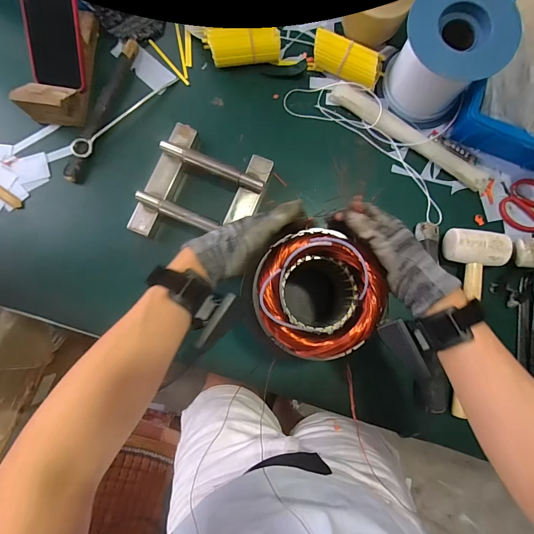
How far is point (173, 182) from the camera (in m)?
0.525
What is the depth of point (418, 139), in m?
0.566
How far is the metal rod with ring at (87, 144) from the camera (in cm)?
56.8
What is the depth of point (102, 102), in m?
0.563
